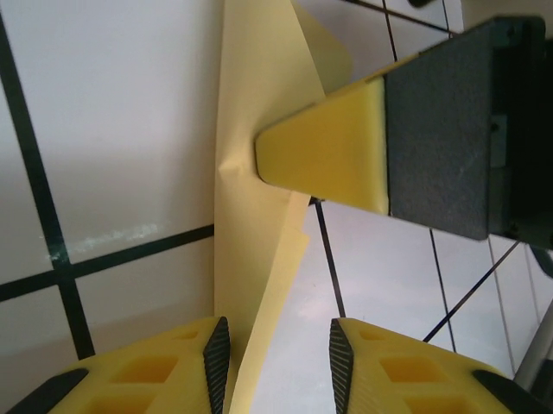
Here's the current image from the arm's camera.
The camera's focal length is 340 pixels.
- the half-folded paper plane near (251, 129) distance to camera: 10.2 centimetres.
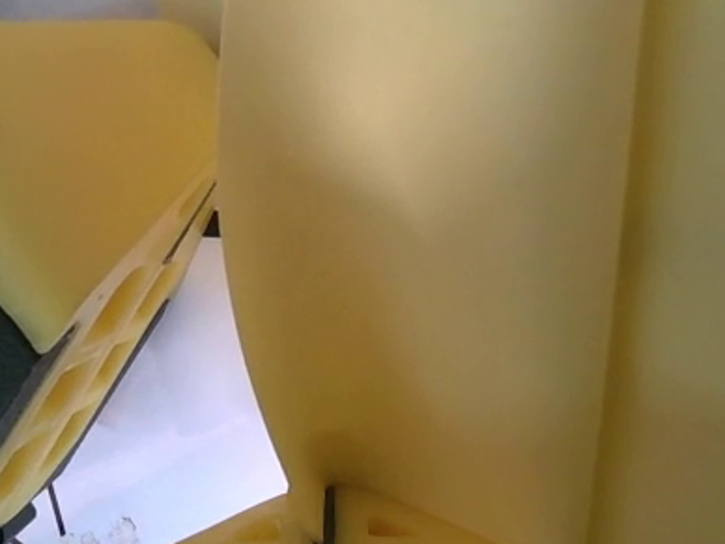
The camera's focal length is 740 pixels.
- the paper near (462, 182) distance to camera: 7.3 centimetres.
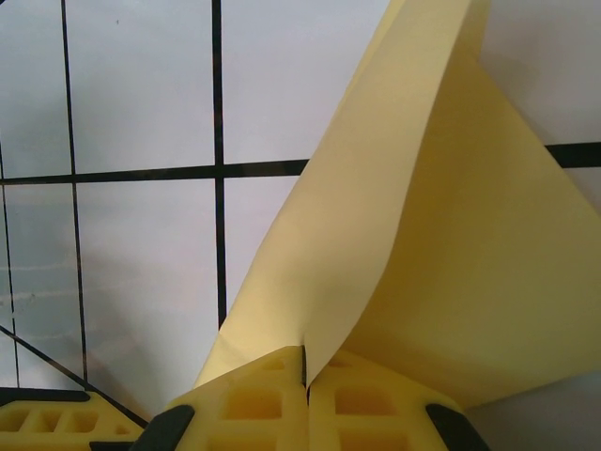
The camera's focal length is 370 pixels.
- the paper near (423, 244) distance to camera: 7.3 centimetres.
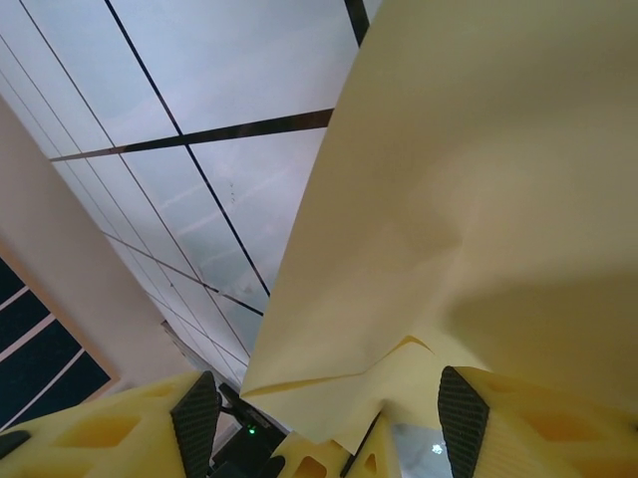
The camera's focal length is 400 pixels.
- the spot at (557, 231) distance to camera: 6.5 centimetres.
